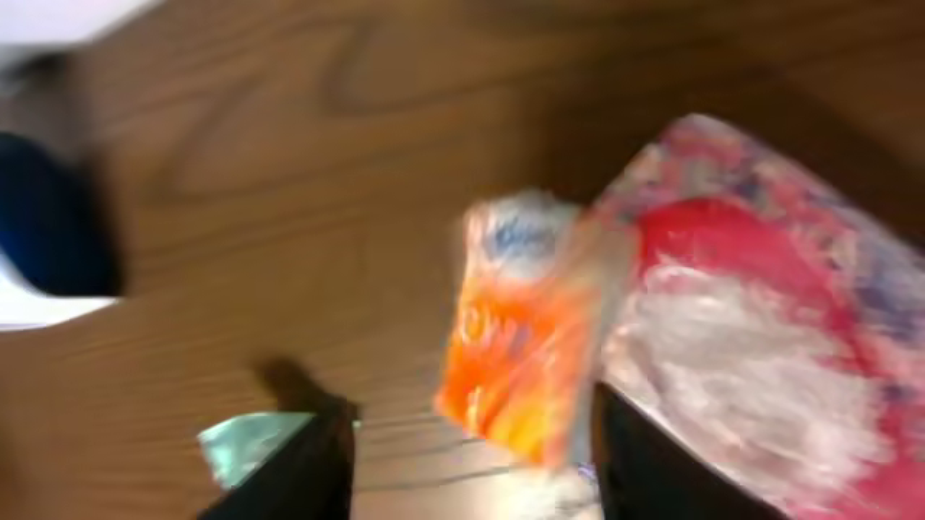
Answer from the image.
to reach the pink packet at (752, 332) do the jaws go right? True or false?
True.
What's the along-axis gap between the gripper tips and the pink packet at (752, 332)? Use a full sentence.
Measured along the approach axis, the fingertips are short of the pink packet at (752, 332) by 3.8 centimetres.
